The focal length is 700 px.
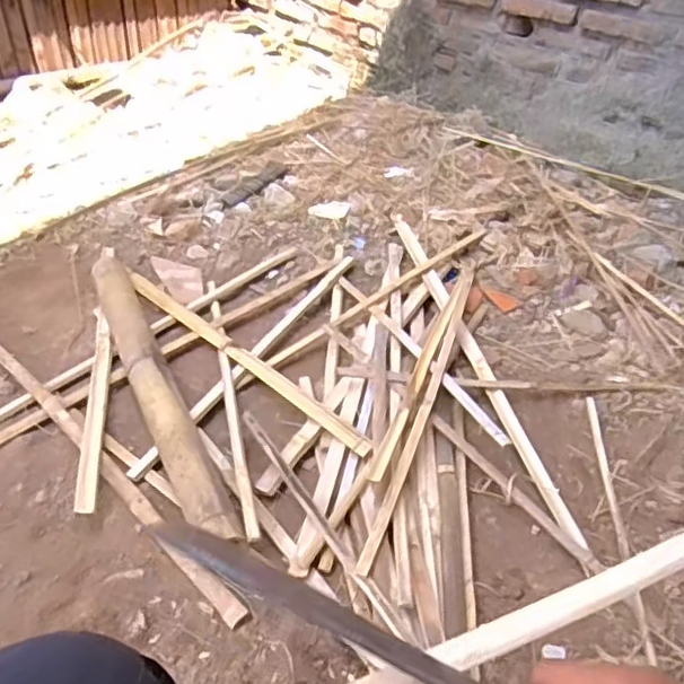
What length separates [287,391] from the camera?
1.235m

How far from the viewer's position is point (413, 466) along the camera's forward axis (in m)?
1.102

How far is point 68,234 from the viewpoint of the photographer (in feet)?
5.491

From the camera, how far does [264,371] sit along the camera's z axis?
1.269 m

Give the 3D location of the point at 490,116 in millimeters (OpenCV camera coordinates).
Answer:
(469, -712, 2204)

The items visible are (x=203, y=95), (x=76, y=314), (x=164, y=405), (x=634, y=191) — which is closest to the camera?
(x=164, y=405)

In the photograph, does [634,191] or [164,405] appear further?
[634,191]

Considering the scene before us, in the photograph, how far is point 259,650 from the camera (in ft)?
2.926

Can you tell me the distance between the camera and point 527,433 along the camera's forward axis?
124.4 cm

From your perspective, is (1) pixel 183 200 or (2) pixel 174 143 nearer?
(1) pixel 183 200

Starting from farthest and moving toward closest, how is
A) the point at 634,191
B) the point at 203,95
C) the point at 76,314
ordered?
the point at 203,95 > the point at 634,191 > the point at 76,314

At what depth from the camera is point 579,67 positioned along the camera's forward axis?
6.704ft

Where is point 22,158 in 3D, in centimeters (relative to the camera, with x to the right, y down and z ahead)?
(-90.4, -51.8, 197.0)

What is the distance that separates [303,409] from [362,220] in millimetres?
688

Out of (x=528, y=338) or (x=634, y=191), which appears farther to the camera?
(x=634, y=191)

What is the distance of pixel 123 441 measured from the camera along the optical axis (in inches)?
45.25

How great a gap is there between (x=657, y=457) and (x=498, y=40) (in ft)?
4.897

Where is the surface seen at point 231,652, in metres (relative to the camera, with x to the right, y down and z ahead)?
(-0.139, 0.394, 0.883)

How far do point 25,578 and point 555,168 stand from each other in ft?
5.601

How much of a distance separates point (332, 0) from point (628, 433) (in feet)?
6.844

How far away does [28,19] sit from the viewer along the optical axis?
237.6 cm

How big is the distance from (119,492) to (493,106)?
1.716 meters

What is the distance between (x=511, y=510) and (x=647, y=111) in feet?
4.528
